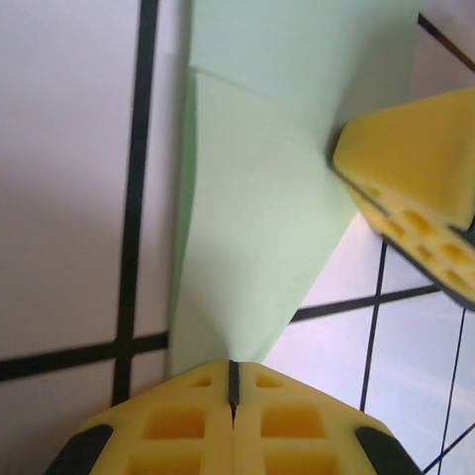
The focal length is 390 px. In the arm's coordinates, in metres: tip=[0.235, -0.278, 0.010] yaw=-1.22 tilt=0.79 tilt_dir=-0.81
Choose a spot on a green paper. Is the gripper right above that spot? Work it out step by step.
Green paper: at (283, 69)
Where the gripper would land: (224, 377)
Error right in the image ~ 0.019 m
Error up in the image ~ 0.075 m
Image right, in the arm's axes = (cos(yaw), sin(yaw)) = (cos(-1.22), sin(-1.22)) = (0.344, -0.939)
Image up, in the arm's axes = (-sin(yaw), cos(yaw)) = (0.939, 0.344)
Move = error right * image right + error up * image up = 0.019 * (0.344, -0.939) + 0.075 * (0.939, 0.344) = (0.077, 0.008) m
Goal = tip + move = (0.235, -0.278) + (0.077, 0.008) = (0.312, -0.270) m
Distance to move = sqrt(0.077**2 + 0.008**2) = 0.077 m
Lined up (within 0.02 m)? 0.077 >= 0.02, so no
